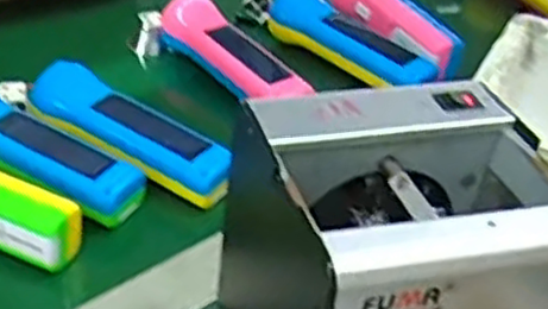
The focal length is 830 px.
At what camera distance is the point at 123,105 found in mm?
595

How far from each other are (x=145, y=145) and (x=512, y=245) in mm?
295

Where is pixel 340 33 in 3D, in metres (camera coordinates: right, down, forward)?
(0.055, -0.101, 0.701)

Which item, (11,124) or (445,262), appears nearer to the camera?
(445,262)

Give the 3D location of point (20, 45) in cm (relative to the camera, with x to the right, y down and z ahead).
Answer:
(-24.2, -10.4, 77.4)

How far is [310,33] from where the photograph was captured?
0.716 metres

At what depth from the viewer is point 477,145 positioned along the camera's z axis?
0.400 meters

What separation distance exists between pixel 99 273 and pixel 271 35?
309 mm

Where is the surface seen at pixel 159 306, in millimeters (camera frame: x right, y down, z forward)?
(-65, 87, 471)

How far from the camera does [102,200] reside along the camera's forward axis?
0.513 meters

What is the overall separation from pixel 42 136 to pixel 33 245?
97mm

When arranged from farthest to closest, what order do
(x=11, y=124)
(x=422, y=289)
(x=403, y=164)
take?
(x=11, y=124) > (x=403, y=164) > (x=422, y=289)

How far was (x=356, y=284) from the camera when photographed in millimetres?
303

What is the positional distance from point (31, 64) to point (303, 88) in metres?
0.290

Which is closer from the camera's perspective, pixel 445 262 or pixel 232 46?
pixel 445 262

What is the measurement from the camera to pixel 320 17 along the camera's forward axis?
716 mm

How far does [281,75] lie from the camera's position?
26.19 inches

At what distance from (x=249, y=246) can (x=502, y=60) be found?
9.25 inches

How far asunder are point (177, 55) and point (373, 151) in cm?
36.4

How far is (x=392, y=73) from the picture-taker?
2.218 feet

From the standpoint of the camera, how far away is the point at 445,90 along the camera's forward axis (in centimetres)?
40.6

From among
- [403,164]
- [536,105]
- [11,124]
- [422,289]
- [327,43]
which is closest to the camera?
[422,289]

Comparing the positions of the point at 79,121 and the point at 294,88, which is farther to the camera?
the point at 294,88
